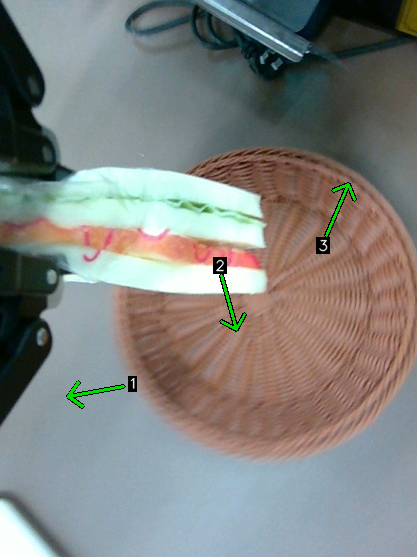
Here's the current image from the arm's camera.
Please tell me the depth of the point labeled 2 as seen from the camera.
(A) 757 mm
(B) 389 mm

(B)

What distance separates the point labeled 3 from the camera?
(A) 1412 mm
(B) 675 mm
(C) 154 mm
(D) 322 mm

(D)

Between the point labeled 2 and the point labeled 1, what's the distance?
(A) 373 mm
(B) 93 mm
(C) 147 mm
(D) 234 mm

(D)

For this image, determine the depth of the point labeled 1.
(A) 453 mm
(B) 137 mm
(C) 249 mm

(A)

